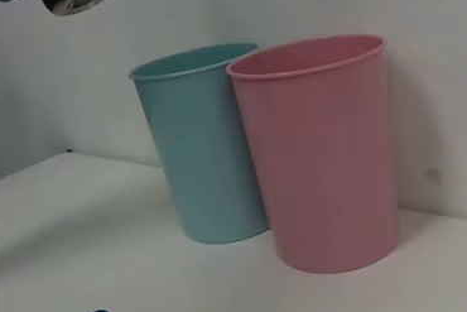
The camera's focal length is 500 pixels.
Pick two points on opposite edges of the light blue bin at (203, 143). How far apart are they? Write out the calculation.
Real size ≈ 26.5 cm
Edge pixels: (193, 51), (205, 242)
Size in pixels = √((205 − 193)² + (242 − 51)²) = 191 px
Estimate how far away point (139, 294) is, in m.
0.560
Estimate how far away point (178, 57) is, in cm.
68.0
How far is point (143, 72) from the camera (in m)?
0.645
